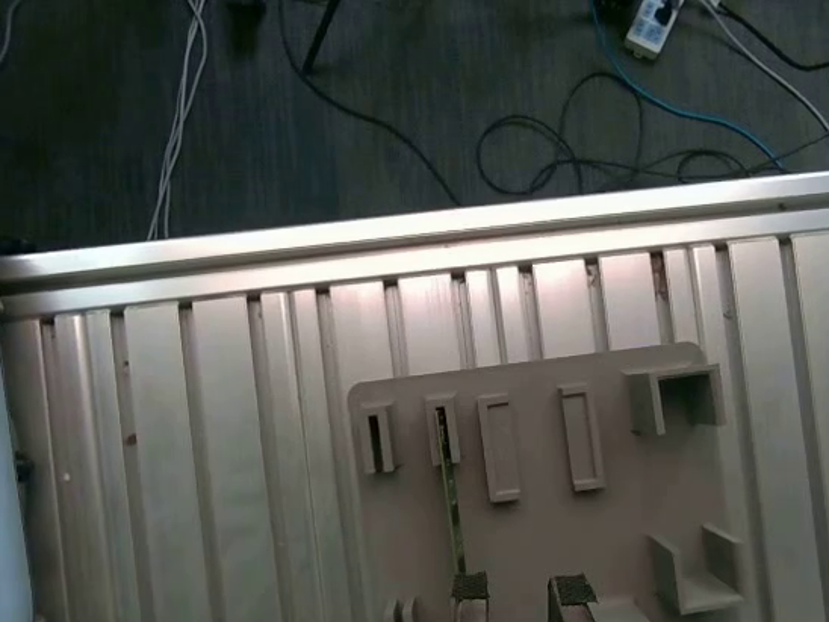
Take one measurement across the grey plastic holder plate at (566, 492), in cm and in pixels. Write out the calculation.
Physical size ≈ 20.8 cm
Edge pixels: (368, 565), (726, 520)
Apparent size = sqrt((726 - 368)^2 + (565 - 520)^2) = 361 px
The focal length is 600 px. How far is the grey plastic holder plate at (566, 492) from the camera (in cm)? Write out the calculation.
Distance from the camera = focal length * physical size / apparent size = 600 * 20.8 / 361 = 34.6 cm
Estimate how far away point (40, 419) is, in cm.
34.0
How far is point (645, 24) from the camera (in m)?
1.20
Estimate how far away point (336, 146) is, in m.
1.18
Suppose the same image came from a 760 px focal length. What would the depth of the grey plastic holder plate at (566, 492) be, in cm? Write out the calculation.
Distance from the camera = focal length * physical size / apparent size = 760 * 20.8 / 361 = 43.8 cm
